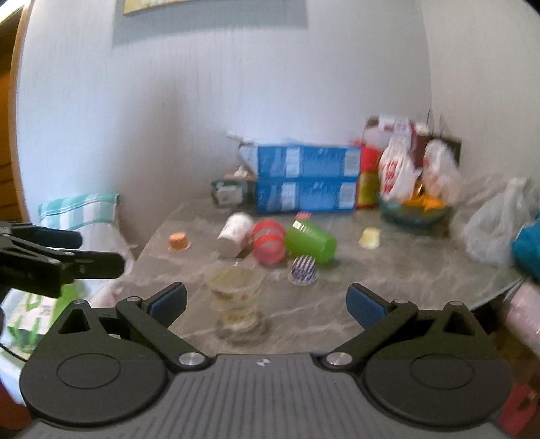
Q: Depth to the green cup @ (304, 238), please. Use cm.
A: 46.8
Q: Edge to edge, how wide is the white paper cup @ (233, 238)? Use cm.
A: 6.1
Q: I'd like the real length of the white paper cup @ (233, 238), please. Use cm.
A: 10.7
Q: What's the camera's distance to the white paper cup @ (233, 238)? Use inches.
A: 19.3
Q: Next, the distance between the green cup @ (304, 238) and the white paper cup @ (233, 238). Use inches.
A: 5.4
